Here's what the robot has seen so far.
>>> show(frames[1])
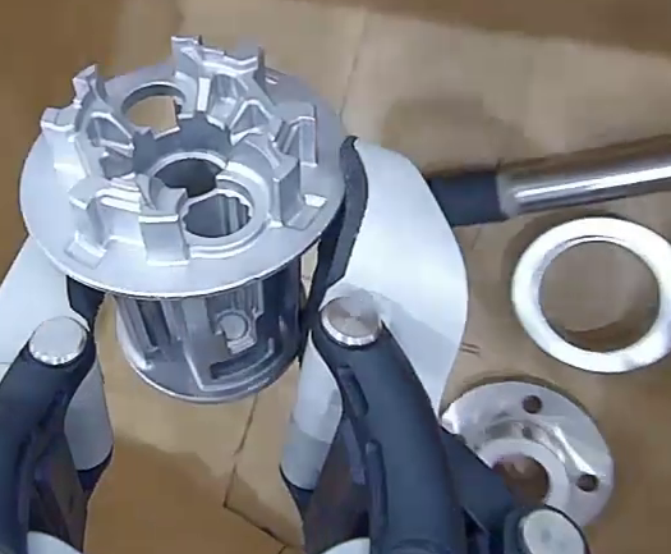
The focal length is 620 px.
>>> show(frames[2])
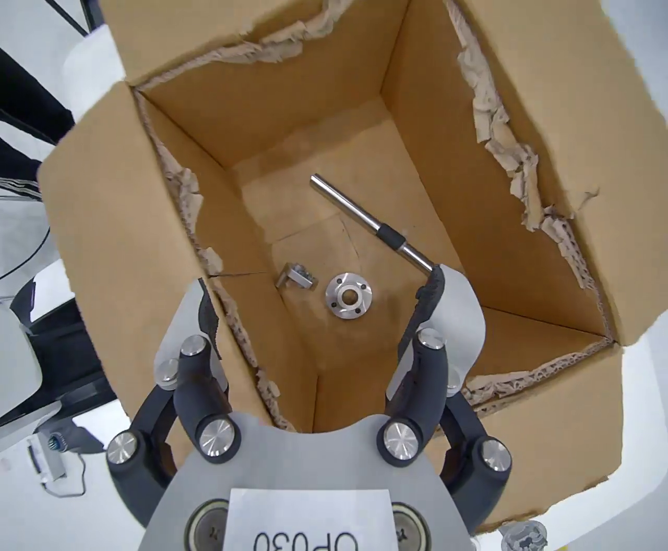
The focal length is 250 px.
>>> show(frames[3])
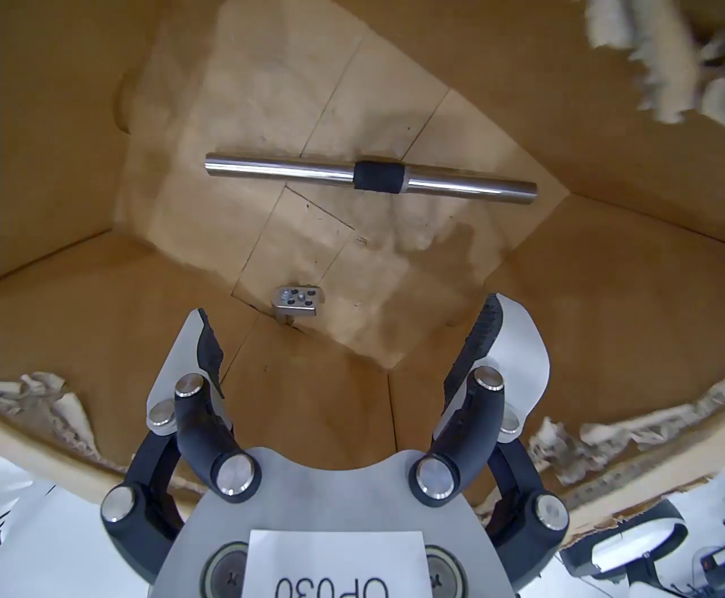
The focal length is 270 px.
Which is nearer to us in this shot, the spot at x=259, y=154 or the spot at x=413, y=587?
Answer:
the spot at x=413, y=587
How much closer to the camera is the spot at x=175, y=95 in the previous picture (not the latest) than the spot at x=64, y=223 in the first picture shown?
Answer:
5.4 cm
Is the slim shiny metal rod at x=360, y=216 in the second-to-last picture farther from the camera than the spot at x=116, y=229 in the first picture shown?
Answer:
yes
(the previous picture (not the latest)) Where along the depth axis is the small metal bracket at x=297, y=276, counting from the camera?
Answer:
29.5 cm
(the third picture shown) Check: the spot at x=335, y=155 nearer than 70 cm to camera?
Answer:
yes
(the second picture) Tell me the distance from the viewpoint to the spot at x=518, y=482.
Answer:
15.1 cm
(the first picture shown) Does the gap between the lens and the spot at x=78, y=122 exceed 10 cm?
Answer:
yes
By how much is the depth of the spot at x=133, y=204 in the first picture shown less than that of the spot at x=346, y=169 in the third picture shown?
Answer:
13.2 cm
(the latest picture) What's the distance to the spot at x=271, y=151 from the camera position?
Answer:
38.5 cm
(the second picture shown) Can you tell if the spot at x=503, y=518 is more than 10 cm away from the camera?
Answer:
yes
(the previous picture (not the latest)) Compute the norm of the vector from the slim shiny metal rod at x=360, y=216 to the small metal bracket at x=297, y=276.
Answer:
10.5 cm
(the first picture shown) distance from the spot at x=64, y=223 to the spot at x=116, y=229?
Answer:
2.3 cm
